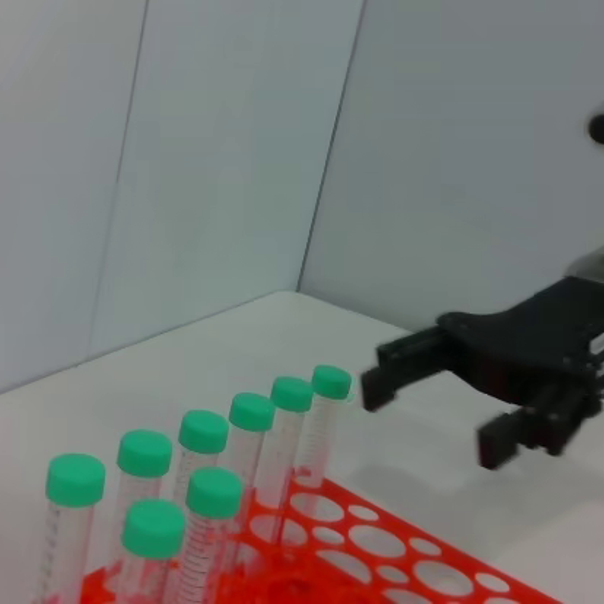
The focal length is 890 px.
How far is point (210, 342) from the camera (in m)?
0.816
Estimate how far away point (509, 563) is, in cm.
55.4
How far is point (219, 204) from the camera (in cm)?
83.4
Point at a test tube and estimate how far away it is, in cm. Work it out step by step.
Pixel: (155, 524)
Opposite edges: (122, 549), (176, 555)
Apparent size = √((176 - 122)² + (555 - 549)²) = 54 px
Physical size ≈ 1.8 cm
Distance = focal length · physical size / apparent size = 890 · 1.8 / 54 = 29.7 cm
